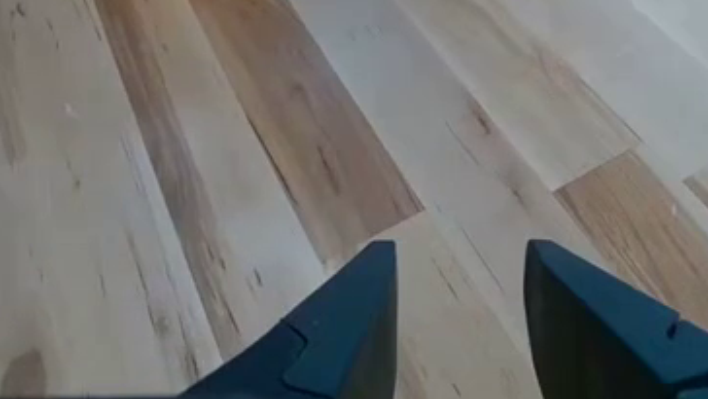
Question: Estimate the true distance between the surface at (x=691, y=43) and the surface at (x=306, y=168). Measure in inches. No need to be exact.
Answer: 7 in.

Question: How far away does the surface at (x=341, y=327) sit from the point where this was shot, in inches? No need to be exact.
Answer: 3 in.

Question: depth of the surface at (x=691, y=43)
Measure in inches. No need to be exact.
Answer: 10 in.

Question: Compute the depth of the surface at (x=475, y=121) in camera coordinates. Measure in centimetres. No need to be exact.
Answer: 26 cm.

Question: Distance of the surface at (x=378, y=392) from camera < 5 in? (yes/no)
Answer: Yes.

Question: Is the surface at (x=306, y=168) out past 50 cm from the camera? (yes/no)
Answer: No.

